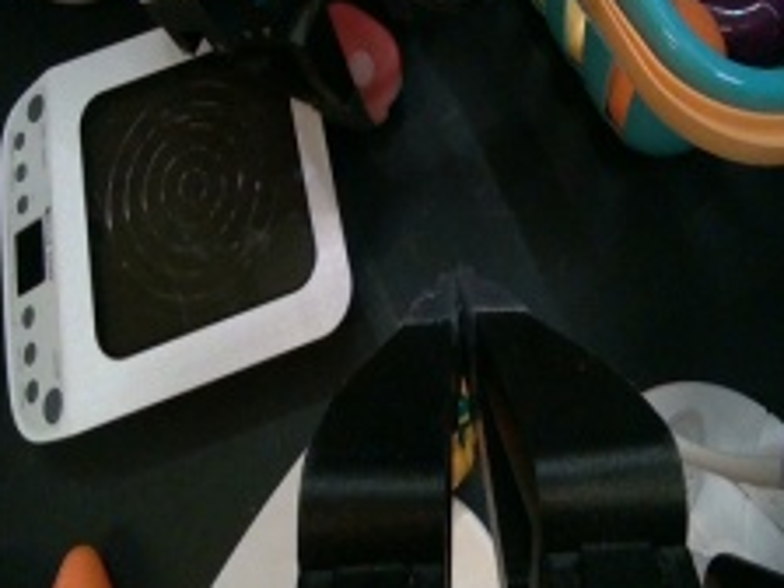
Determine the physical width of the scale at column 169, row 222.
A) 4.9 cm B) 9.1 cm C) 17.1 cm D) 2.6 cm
C) 17.1 cm
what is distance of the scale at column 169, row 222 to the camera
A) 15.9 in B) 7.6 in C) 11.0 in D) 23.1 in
C) 11.0 in
